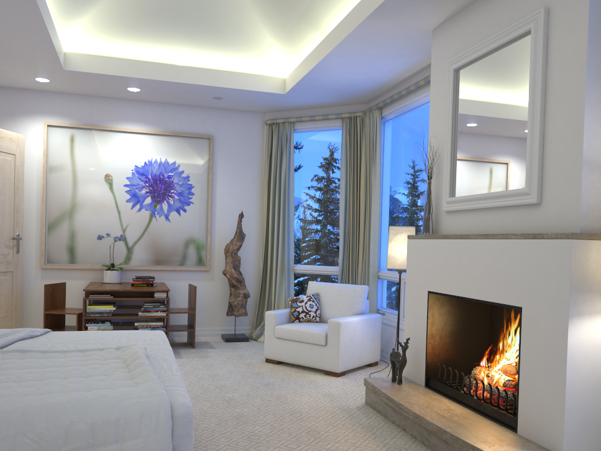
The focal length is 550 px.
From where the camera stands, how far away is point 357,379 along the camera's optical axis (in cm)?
427

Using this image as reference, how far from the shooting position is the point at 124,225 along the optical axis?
226 inches

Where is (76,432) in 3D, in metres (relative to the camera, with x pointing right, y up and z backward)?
(-0.69, -0.64, -1.67)

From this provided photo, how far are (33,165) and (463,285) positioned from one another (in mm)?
4410

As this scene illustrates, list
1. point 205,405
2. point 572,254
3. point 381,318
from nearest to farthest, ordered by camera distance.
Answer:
point 572,254
point 205,405
point 381,318

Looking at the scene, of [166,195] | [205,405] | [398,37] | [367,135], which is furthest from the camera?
[166,195]

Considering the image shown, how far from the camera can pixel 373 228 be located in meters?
5.31

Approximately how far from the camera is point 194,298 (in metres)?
5.33

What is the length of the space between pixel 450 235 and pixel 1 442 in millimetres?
2487

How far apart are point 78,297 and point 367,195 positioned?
311 centimetres

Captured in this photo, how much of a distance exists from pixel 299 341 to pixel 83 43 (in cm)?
322

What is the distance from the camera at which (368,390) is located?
3570mm

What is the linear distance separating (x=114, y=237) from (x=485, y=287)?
4.04m

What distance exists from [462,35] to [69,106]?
398cm

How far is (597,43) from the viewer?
2.49 meters

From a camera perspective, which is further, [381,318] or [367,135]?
[367,135]

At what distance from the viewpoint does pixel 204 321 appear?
5954 mm

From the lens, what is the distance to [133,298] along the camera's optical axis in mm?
4875

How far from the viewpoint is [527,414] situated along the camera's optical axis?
254 centimetres

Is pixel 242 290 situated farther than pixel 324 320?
Yes

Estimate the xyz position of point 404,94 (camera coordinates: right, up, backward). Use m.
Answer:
(0.89, 1.12, -4.79)

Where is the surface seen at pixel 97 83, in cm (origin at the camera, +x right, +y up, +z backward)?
(-190, 133, -521)
